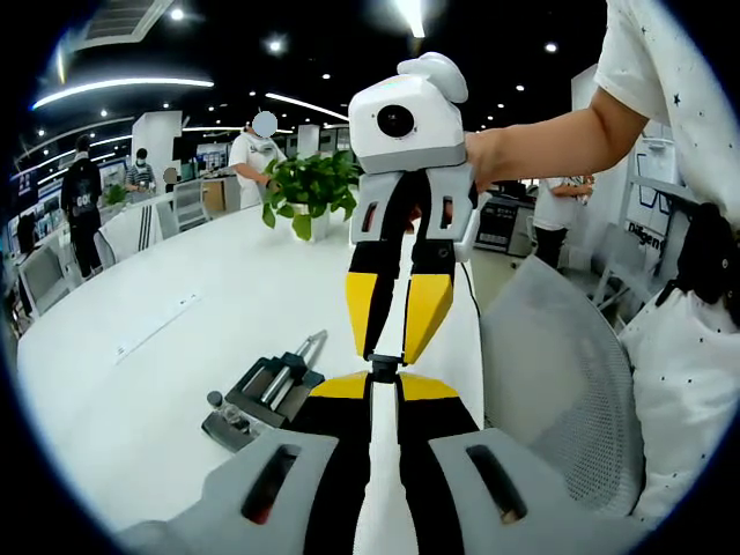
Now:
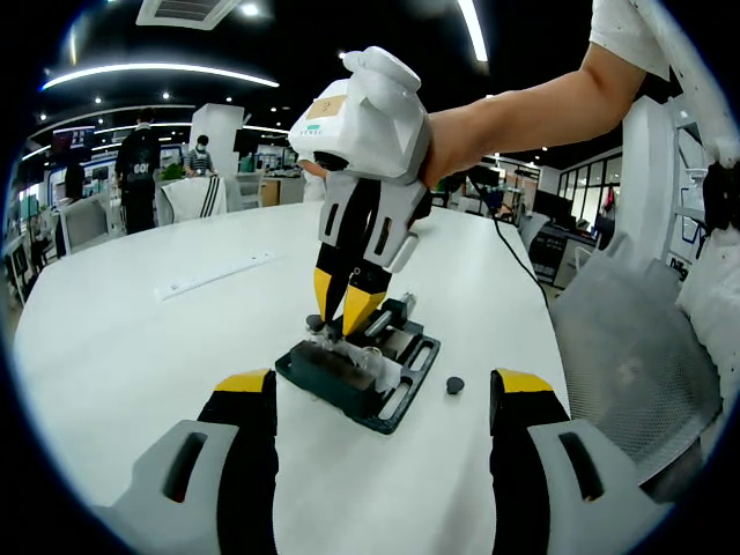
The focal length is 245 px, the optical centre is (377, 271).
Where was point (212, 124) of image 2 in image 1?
[151, 133]
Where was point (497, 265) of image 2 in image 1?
hidden
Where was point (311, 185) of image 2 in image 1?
[246, 189]
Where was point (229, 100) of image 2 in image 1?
[166, 105]
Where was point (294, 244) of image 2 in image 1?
[220, 274]
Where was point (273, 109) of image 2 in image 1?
[211, 108]
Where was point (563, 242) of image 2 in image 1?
[514, 210]
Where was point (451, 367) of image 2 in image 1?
hidden
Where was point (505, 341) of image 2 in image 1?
[423, 371]
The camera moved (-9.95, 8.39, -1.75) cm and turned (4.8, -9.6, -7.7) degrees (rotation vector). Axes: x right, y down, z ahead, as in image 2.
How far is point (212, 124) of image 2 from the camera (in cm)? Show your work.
Same point in image 1: (151, 133)
Lens distortion: too large to triangulate
Estimated depth: about 320.6 cm
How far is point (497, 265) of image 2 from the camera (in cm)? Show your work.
Same point in image 1: hidden, so can't triangulate
Estimated depth: about 69.2 cm
